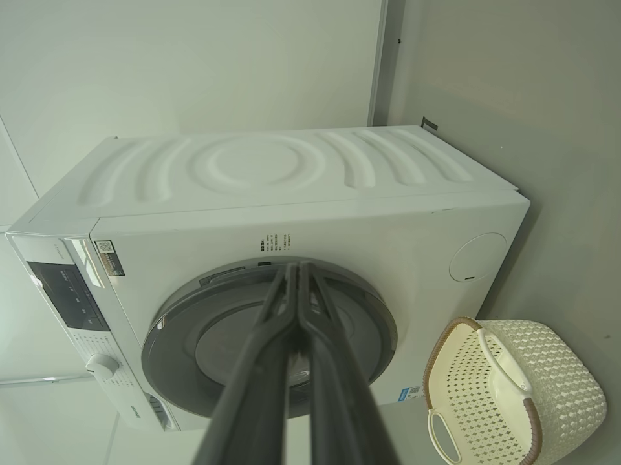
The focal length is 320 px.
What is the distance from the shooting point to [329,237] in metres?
0.483

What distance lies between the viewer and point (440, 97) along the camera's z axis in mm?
817

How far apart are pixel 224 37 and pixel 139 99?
1.000 feet

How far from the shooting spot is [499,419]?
0.629 meters

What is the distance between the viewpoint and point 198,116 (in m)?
0.961

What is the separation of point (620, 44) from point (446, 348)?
53.5 centimetres

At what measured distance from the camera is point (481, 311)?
0.698 metres

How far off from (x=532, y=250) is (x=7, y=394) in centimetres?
199.1

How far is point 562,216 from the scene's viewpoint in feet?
1.639

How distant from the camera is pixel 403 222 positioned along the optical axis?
492 mm

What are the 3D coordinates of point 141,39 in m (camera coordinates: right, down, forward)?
(-0.452, -0.518, 0.831)

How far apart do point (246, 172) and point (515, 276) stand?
53.1 cm

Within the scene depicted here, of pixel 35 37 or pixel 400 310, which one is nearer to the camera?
pixel 400 310

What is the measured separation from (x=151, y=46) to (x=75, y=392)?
4.671ft

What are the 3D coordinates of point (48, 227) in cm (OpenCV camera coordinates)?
(-36.8, -0.7, 43.0)

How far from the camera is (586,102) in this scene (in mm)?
449

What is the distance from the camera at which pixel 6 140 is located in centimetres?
88.7

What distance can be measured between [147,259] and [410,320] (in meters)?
0.485

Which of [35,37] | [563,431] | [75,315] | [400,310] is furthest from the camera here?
[35,37]

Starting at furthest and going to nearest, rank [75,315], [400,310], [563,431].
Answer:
1. [400,310]
2. [75,315]
3. [563,431]

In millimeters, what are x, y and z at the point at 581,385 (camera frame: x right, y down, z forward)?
(378, 214, 443)

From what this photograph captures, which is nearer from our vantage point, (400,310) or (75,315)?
(75,315)

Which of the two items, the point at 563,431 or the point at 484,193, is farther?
the point at 484,193
